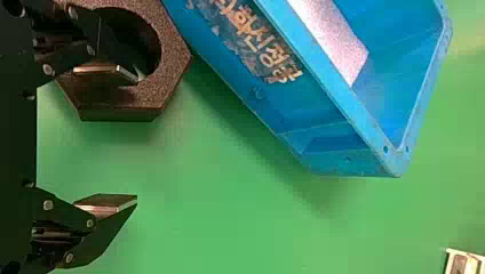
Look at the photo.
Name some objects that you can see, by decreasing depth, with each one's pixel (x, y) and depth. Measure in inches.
1. blue plastic bin: [347, 85]; 7.2 in
2. brown hexagonal nut: [168, 57]; 6.8 in

